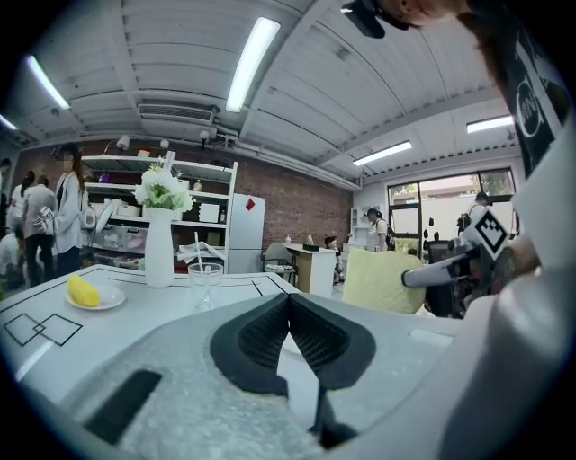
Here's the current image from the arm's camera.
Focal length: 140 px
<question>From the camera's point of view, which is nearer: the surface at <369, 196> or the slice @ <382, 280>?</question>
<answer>slice @ <382, 280></answer>
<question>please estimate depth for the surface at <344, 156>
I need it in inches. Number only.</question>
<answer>119.1</answer>
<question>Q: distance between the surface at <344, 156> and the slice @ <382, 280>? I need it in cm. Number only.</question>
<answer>359.9</answer>
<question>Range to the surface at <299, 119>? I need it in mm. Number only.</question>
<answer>1998</answer>
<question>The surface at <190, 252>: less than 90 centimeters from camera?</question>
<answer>no</answer>
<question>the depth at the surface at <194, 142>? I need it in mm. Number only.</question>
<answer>1990</answer>
